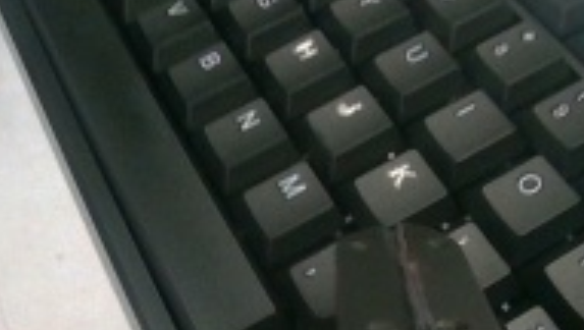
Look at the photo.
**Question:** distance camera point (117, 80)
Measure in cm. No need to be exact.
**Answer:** 15 centimeters

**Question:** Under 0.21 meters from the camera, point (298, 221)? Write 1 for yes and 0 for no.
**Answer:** 1

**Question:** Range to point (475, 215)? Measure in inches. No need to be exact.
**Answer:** 5 inches

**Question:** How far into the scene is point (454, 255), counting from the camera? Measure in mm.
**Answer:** 88 millimeters

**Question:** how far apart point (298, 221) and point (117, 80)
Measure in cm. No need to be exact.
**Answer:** 6 centimeters

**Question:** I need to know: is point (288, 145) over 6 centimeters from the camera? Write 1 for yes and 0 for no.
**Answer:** 1

